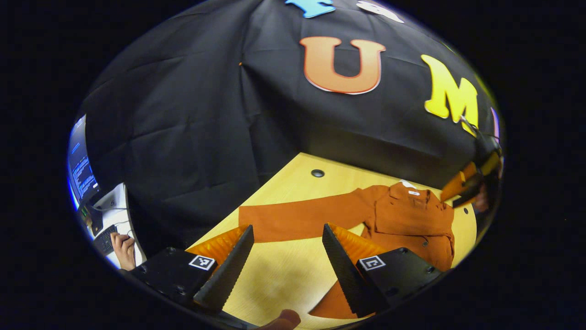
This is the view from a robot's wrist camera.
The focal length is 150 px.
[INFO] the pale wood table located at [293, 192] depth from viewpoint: 43.3 cm.
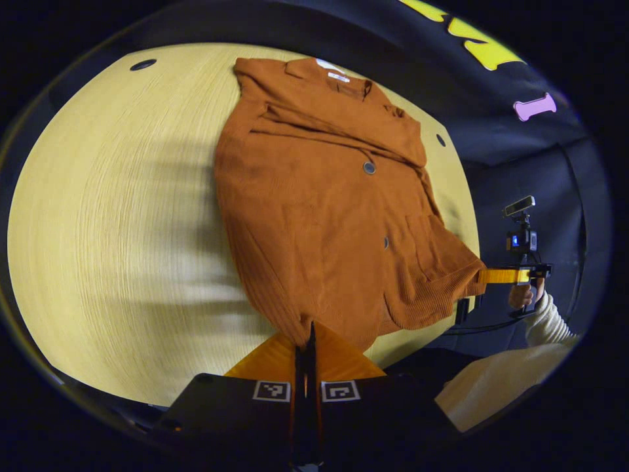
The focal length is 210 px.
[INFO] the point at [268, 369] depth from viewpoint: 7.2 cm.
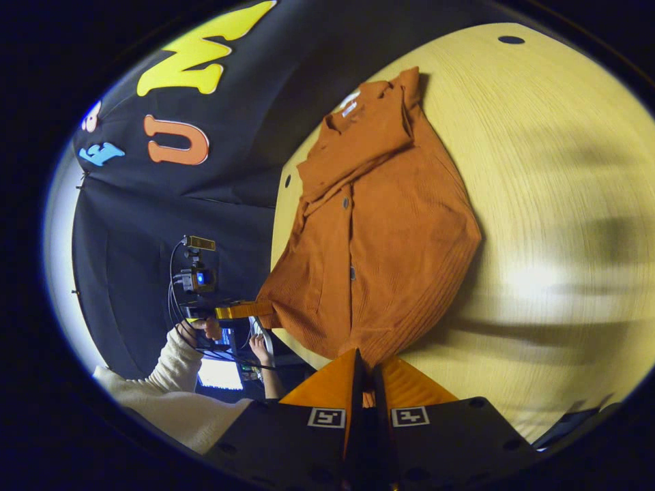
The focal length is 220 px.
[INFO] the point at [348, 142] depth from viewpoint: 37.1 cm.
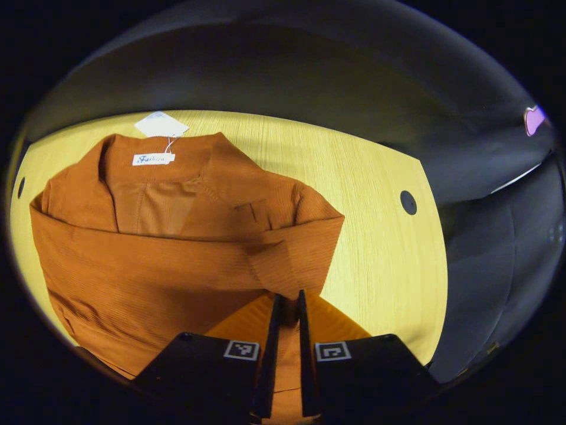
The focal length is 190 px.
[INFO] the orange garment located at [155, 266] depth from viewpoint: 14.6 cm.
